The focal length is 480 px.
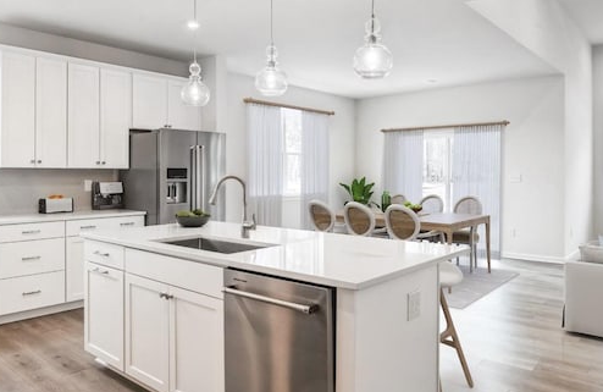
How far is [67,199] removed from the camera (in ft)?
14.7

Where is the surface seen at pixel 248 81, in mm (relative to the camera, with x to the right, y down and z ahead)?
(-765, -1645, 6815)

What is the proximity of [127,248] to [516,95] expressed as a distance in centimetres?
640

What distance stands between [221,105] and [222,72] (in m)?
0.39

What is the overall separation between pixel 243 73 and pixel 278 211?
2062 millimetres

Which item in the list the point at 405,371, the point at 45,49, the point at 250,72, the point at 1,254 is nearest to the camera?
the point at 405,371

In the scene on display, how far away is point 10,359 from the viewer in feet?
10.4

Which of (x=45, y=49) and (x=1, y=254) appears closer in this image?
(x=1, y=254)

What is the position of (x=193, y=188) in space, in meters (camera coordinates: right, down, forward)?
(-1.12, -0.08, 4.93)

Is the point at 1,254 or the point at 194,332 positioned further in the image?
the point at 1,254

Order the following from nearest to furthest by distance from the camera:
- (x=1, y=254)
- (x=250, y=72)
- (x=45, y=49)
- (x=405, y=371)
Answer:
(x=405, y=371) < (x=1, y=254) < (x=45, y=49) < (x=250, y=72)

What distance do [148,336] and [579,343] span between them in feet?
10.2

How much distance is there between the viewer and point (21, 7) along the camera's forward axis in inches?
150

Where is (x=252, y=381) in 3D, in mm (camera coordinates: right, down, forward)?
(-214, 795, 2075)

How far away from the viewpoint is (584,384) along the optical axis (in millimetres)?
2974

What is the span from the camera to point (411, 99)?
8316mm

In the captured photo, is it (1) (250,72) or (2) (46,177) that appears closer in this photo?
(2) (46,177)

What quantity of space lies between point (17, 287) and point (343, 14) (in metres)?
3.59

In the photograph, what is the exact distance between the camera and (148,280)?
2.56 metres

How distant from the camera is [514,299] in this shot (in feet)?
16.1

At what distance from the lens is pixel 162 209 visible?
4.65 m

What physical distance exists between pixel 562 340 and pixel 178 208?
350 centimetres

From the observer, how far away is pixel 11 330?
3753 mm
